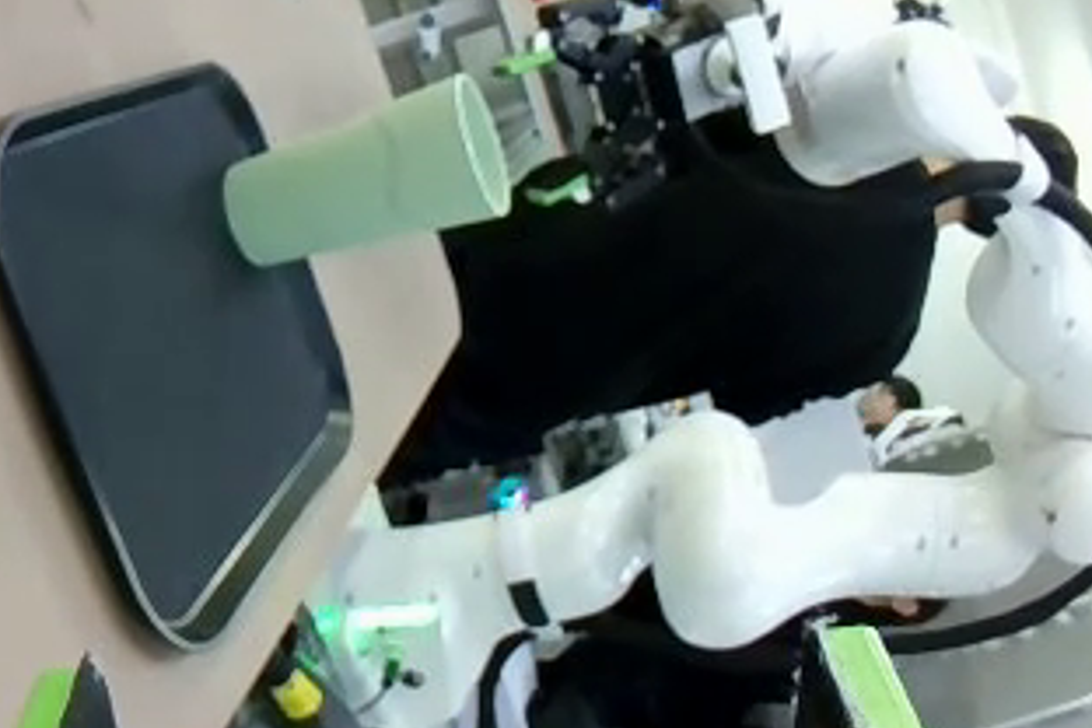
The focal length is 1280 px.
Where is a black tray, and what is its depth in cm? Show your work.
Location: (190, 379)
Opposite edges: (89, 99), (260, 573)
Apparent span = sqrt((260 - 89)^2 + (573 - 99)^2) = 504 px
Physical span: about 26.2 cm
Depth = focal length * physical span / apparent span = 1280 * 26.2 / 504 = 66.5 cm
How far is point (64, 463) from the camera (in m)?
0.535
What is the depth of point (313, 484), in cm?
75.3
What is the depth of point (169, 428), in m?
0.625
